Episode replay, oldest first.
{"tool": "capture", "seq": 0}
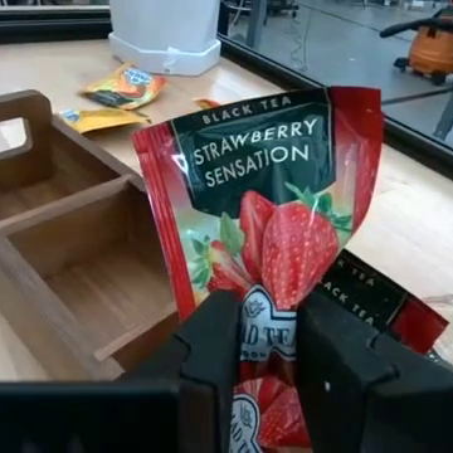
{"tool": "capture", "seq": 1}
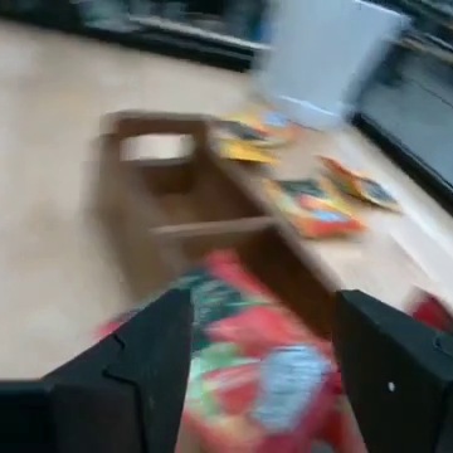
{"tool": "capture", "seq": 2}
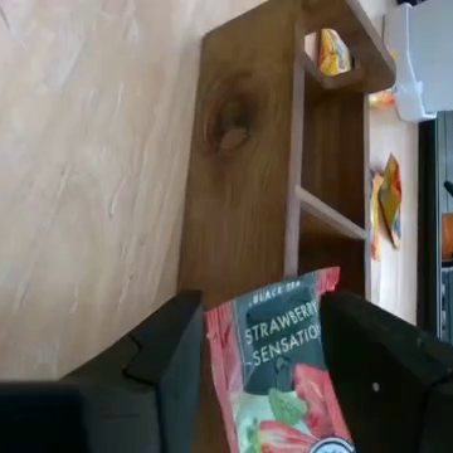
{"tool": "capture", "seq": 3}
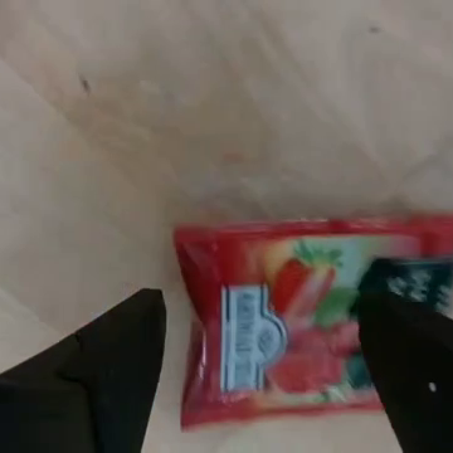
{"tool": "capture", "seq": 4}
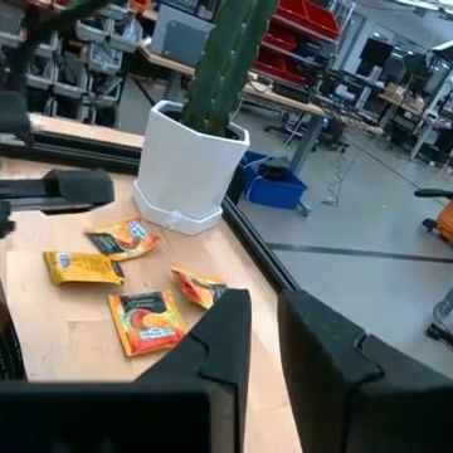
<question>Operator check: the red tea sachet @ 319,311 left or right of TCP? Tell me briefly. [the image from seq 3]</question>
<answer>From what I can see, right.</answer>
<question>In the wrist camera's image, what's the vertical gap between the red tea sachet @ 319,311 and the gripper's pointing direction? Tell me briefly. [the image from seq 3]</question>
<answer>Shift 0.5 centimeters down to line up.</answer>
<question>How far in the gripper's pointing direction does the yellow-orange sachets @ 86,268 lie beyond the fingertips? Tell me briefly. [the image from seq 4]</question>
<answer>26.5 centimeters ahead.</answer>
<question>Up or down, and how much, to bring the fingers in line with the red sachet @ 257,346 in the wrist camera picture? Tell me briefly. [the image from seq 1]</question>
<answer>3.2 centimeters down.</answer>
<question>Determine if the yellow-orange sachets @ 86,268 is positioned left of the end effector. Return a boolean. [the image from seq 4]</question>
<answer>True</answer>
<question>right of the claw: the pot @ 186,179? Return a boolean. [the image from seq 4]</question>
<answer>False</answer>
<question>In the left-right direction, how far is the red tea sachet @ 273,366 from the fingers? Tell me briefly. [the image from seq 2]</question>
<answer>Best guess: 0.4 centimeters right.</answer>
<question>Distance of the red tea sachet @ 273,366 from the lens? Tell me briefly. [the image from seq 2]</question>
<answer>Approximately 11.3 centimeters.</answer>
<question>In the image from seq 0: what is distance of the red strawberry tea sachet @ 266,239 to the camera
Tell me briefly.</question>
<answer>About 9.7 centimeters.</answer>
